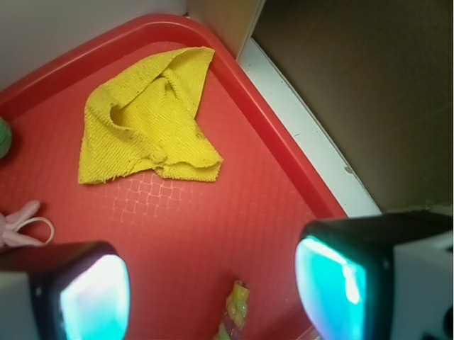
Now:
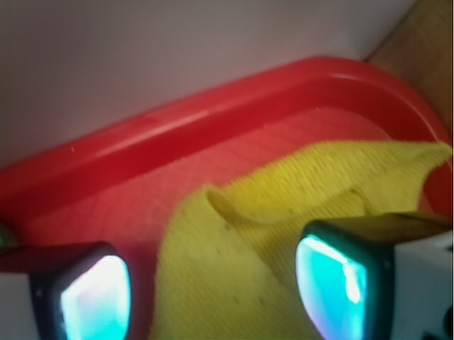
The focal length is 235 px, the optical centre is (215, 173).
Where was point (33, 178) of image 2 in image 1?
[11, 95]
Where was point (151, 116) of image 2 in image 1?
[62, 57]
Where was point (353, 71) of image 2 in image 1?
[165, 17]
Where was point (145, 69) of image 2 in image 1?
[52, 33]
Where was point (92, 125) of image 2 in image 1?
[34, 65]
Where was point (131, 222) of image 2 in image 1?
[63, 111]
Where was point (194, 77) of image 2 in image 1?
[78, 34]
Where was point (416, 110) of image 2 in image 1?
[202, 31]
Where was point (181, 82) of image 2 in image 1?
[72, 38]
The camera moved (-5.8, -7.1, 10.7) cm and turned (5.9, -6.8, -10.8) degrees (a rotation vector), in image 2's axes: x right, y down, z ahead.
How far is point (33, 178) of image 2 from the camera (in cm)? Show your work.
Match in image 1: (11, 95)
Lens distortion: too large to triangulate
Estimated depth ≈ 8.2 cm
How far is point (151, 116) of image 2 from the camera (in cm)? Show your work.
Match in image 1: (62, 57)
Lens distortion: too large to triangulate
Estimated depth ≈ 9.1 cm
